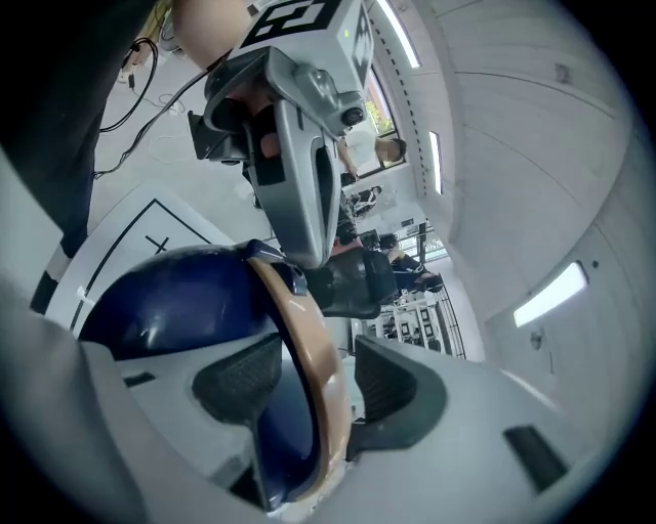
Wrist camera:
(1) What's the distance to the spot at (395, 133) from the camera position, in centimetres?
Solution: 296
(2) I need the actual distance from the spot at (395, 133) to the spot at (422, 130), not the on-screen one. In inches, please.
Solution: 29
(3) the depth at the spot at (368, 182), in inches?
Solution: 156
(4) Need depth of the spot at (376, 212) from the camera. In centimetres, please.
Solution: 464
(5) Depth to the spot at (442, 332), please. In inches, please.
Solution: 91
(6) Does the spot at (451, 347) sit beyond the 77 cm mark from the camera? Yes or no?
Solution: Yes.
